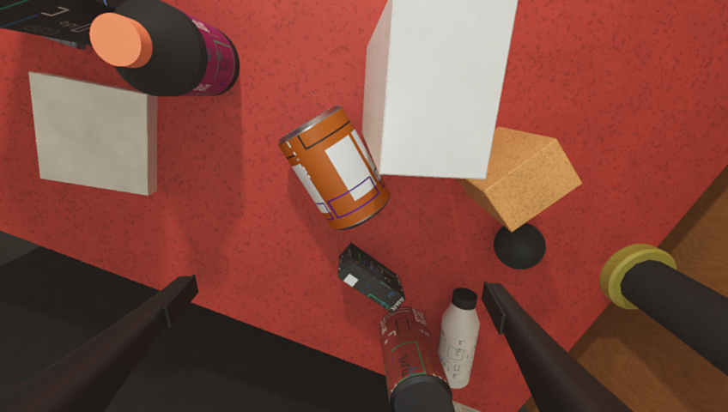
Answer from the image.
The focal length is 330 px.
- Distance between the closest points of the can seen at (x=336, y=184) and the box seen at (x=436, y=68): 0.4 cm
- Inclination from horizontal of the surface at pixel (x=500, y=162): 90°
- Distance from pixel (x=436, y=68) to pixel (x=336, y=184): 17.1 cm
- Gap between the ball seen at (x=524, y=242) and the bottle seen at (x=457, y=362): 5.3 cm
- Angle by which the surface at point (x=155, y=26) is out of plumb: 36°
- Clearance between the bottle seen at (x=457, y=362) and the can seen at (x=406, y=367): 1.3 cm
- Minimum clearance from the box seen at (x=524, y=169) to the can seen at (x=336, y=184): 7.4 cm
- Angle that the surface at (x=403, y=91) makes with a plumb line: 90°
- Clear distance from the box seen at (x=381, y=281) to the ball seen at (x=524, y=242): 11.9 cm
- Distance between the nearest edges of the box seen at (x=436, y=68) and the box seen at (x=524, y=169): 5.4 cm
